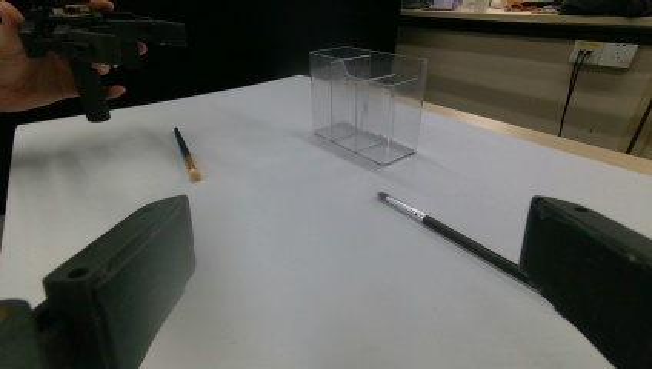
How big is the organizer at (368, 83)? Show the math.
Physical size ≈ 12.0 cm
Edges: (356, 151), (370, 50)
Size in pixels = √((370 - 356)² + (151 - 50)²) = 102 px
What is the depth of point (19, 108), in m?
0.34
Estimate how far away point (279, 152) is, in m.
0.39
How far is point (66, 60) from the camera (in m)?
0.35
